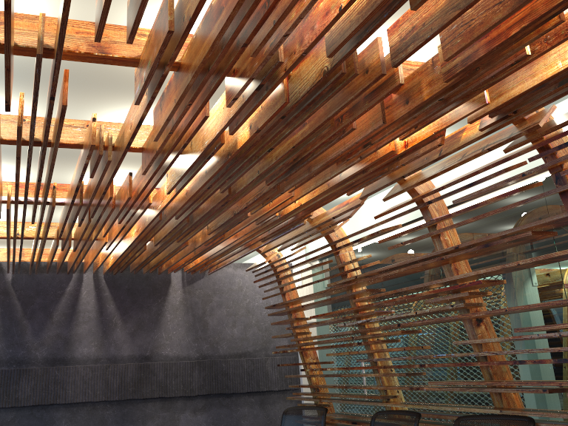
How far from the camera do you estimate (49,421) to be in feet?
27.6

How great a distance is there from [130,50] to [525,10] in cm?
184

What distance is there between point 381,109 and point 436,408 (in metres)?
2.86

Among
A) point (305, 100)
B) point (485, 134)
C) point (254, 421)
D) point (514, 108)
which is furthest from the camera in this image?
point (254, 421)

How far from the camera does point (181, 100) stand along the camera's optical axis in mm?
3265

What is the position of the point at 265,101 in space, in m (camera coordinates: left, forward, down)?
(0.11, 3.64, -0.63)

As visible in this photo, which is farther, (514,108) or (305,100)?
(514,108)

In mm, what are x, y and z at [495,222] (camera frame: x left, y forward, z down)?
(-2007, 6346, 75)

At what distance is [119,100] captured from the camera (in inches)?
189

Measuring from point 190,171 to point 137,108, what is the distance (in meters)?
1.11

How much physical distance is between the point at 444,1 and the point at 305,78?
0.87m

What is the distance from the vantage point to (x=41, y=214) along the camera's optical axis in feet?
17.8

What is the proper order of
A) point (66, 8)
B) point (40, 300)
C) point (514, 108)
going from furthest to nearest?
1. point (40, 300)
2. point (514, 108)
3. point (66, 8)

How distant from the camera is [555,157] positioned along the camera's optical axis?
4057mm

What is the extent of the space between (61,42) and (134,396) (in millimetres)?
7049

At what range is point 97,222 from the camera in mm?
5861

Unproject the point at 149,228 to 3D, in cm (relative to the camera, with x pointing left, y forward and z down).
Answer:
(133, 639, 15)

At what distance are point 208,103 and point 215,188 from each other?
1.53m

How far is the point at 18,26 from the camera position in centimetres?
296

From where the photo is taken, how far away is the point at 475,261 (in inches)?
261

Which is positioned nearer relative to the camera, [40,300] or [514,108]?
[514,108]

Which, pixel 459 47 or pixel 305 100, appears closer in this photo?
pixel 459 47

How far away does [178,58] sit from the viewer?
10.6 ft
